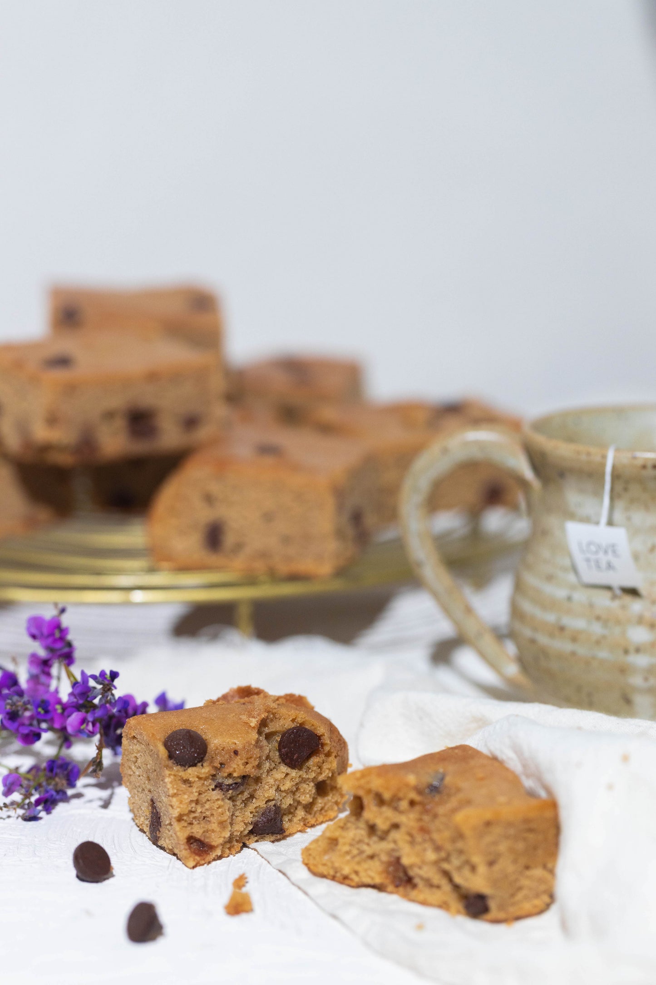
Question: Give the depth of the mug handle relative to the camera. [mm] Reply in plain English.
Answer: From where the picture was taken, the mug handle is about 569 millimetres away.

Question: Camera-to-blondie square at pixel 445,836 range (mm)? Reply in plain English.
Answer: Along the camera's viewing axis, the blondie square at pixel 445,836 is 449 millimetres out.

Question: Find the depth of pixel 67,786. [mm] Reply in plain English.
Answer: The camera is separated from pixel 67,786 by 513 millimetres.

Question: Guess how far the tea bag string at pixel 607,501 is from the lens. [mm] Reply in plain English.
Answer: The camera depth at the tea bag string at pixel 607,501 is 516 millimetres.

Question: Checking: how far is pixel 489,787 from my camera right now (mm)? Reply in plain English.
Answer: From the viewpoint of this photo, pixel 489,787 is 455 millimetres away.

